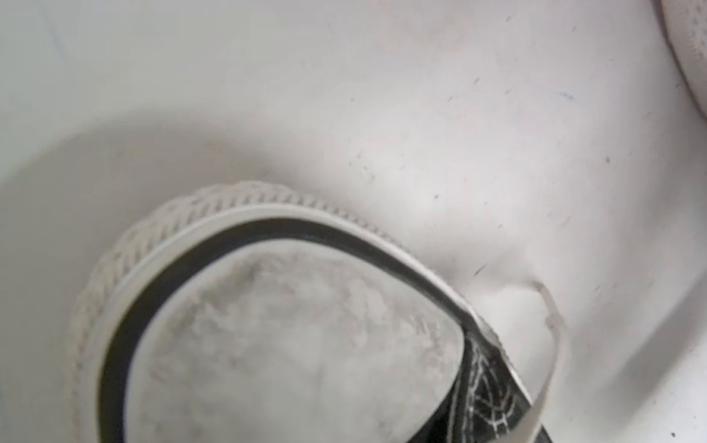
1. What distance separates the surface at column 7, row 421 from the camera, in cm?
roughly 11.3 cm
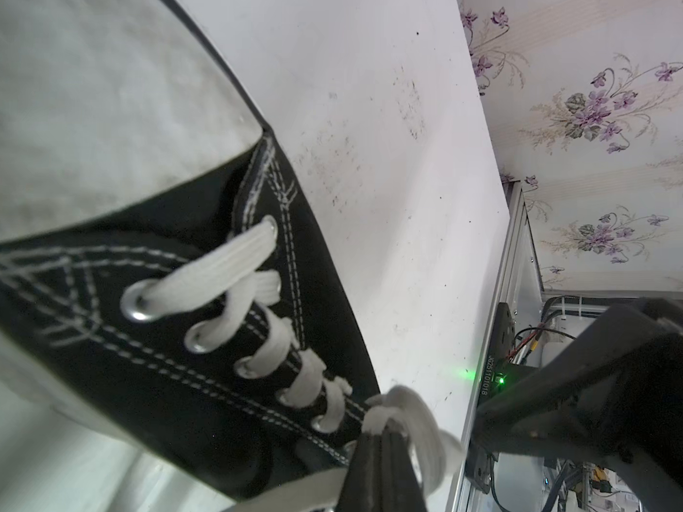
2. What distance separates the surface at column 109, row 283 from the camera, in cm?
roughly 7.1 cm
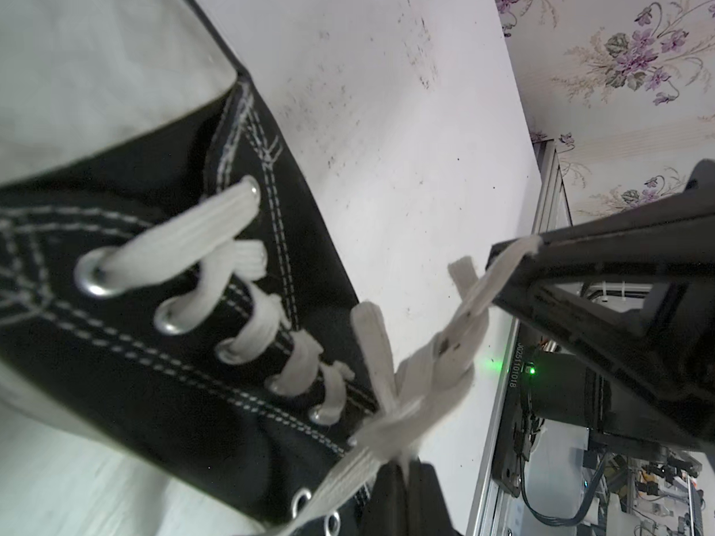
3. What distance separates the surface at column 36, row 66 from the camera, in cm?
roughly 7.0 cm
